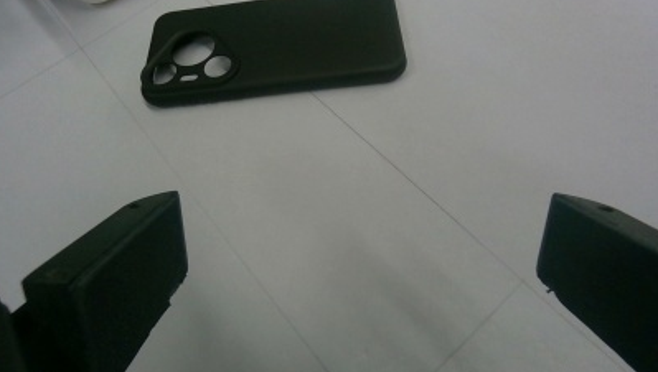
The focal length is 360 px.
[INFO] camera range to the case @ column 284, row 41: 22 centimetres.
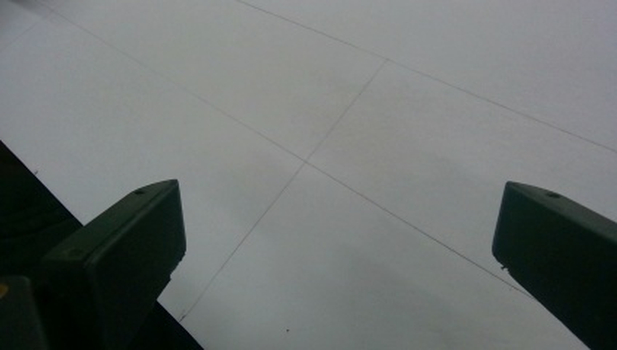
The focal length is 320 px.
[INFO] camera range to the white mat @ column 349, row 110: 20 centimetres.
